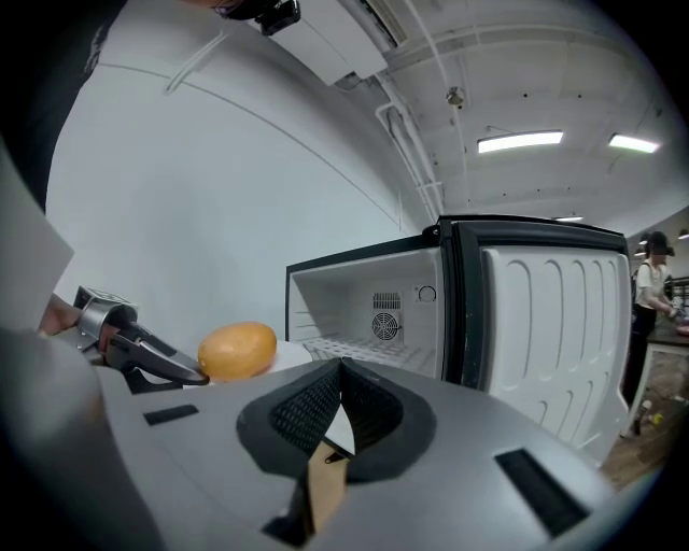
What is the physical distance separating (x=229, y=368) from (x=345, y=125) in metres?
1.91

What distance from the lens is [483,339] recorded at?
122mm

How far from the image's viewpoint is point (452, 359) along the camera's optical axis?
13.7 cm

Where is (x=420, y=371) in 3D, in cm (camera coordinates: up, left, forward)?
(-16.1, -12.6, 23.5)

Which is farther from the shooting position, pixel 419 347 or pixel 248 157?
pixel 248 157

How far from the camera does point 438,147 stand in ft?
6.83

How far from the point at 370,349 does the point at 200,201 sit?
750 millimetres

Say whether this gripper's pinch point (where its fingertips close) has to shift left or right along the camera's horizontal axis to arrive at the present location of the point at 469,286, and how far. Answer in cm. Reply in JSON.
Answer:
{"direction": "right", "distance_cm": 12.7}

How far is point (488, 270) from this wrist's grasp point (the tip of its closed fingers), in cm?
16.0

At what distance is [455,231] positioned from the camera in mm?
147

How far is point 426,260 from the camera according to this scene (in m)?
0.23

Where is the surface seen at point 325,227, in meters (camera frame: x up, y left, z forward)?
(0.301, 0.119, 0.986)

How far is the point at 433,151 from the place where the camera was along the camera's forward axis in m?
2.17

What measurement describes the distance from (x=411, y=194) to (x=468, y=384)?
3.34 m

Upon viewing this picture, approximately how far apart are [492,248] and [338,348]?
366 mm

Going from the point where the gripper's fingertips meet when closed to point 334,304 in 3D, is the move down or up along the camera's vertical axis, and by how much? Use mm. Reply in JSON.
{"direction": "down", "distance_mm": 40}

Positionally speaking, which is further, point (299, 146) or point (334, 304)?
point (299, 146)

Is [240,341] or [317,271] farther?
[317,271]

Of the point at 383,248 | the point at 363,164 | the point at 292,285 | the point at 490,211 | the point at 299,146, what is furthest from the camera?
the point at 490,211

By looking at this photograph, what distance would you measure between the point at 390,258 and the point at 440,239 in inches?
3.52

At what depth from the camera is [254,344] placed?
152mm

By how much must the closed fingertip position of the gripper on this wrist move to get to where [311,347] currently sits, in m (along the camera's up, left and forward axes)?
(-0.151, 0.088, 0.333)

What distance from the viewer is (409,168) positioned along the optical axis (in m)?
1.73

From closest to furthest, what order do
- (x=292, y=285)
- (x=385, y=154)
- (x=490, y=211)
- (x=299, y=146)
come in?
(x=292, y=285)
(x=299, y=146)
(x=385, y=154)
(x=490, y=211)

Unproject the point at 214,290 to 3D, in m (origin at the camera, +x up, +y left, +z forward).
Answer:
(-0.051, 0.466, 0.493)

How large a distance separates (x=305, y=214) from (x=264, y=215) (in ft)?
0.82

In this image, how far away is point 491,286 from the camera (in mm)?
126
